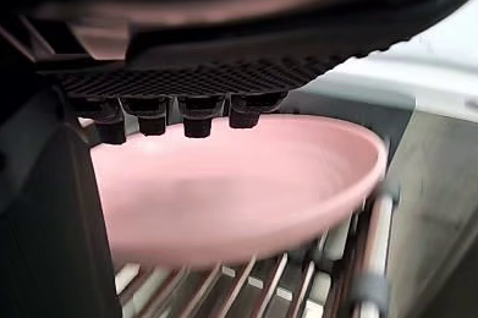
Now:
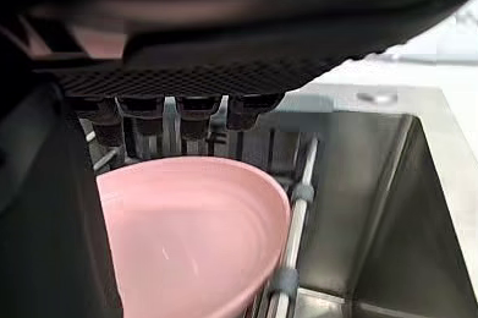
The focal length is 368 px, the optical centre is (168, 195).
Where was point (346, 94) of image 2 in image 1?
[453, 99]
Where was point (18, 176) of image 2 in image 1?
on the gripper
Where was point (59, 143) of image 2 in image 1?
on the gripper
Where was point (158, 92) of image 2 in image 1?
on the gripper
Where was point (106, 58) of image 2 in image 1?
on the gripper
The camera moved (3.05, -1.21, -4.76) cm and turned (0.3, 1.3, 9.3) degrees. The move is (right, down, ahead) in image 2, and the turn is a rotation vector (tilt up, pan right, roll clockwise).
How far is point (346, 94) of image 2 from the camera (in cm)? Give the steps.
In image 1: (453, 99)
Lens distortion: small
Corrected for the turn = (453, 99) rotated by (-0.3, -1.3, -9.3) degrees = (421, 59)
Disparity in x = 421 - 346 = 75 px
Pixels from centre = 421 - 168 = 253 px
Depth = (focal length · move right - pixels from centre · move ahead) / disparity = (368 · 3.05 - 253 · (-4.76)) / 75 = (1122.4 - (-1204.28)) / 75 = 2326.68 / 75 = 31.0 cm
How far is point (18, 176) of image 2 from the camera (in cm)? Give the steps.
In image 1: it moves with the camera, so can't triangulate
Estimated depth ≈ 5.3 cm
